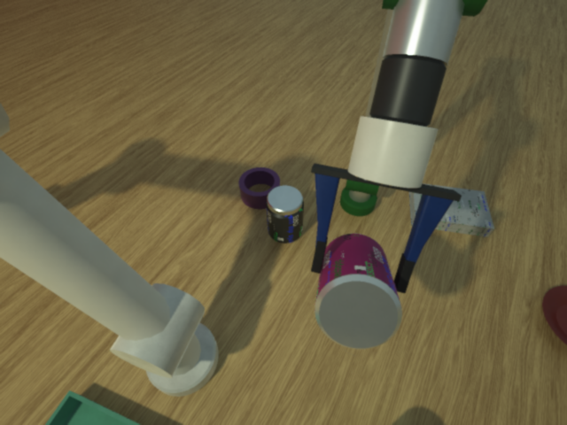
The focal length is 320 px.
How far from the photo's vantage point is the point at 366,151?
0.268 metres

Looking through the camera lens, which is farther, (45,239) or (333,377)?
(333,377)

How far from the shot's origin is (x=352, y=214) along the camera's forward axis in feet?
2.585

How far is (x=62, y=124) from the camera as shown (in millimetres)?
1053

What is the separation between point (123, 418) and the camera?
49.3 centimetres

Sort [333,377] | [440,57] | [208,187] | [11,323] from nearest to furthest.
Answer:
[440,57] < [333,377] < [11,323] < [208,187]

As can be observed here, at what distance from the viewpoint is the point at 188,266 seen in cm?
70.5

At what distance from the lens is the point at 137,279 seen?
40.0 centimetres

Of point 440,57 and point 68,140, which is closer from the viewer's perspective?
point 440,57

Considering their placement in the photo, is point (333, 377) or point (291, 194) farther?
point (291, 194)

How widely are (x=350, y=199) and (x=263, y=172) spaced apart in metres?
0.231

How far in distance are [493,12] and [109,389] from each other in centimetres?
219.3

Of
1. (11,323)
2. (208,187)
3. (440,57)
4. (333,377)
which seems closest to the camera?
(440,57)

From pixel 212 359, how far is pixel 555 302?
2.179 ft

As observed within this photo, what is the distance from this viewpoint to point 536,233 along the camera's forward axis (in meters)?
0.754

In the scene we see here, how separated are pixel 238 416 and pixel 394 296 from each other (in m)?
0.402

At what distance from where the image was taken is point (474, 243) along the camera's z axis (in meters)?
0.738

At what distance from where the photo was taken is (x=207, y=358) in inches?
21.64

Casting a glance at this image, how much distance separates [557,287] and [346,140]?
2.017 ft

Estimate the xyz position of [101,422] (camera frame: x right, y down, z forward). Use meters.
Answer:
(-0.292, 0.338, 0.518)

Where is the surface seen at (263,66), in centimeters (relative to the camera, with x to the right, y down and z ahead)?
(-8.0, -58.5, 129.4)

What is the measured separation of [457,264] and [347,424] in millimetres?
403

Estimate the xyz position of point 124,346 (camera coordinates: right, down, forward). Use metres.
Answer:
(-0.203, 0.171, 0.412)
